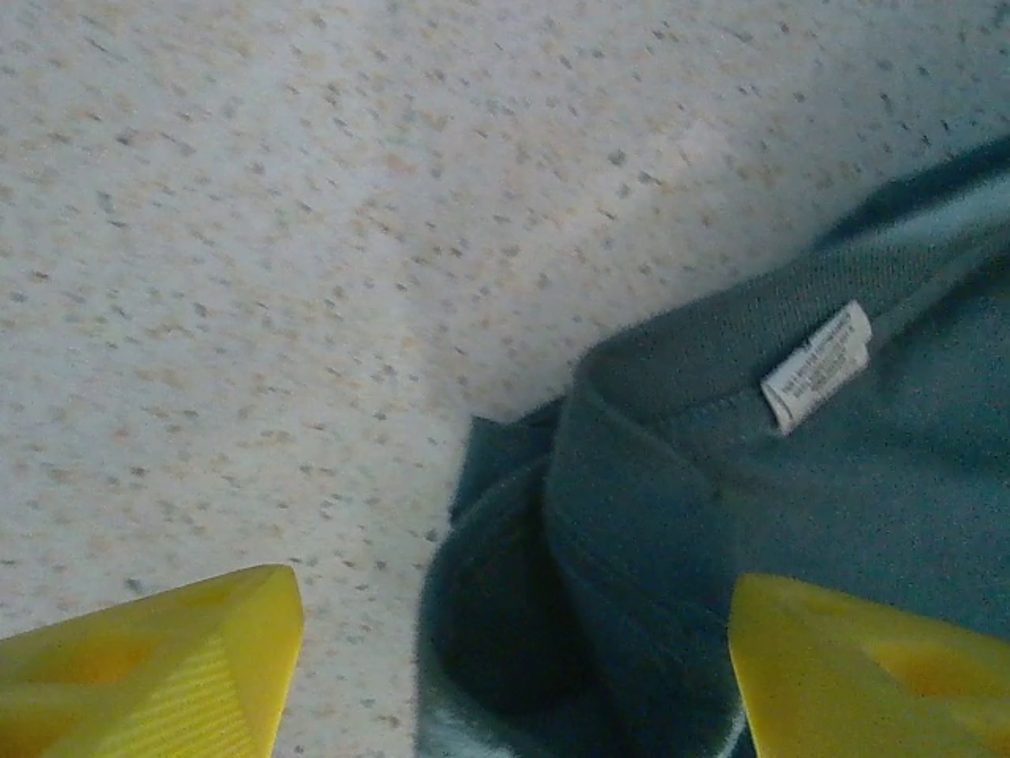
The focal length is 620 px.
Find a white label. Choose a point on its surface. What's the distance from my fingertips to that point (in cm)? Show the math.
Where the fingertips would meet: at (513, 604), depth ≈ 9.3 cm
White label: at (816, 365), depth ≈ 14.1 cm
Forward = object depth - fingertip depth = 14.1 - 9.3 = 4.8 cm
Right of the fingertips ≈ 7.1 cm
Down from the fingertips ≈ -3.7 cm
Distance = √(forward² + right² + down²) = √(4.8² + 7.1² + (-3.7)²) = 9.3 cm
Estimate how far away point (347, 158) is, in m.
0.164
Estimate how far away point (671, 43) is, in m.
0.163
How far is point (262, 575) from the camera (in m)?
0.085
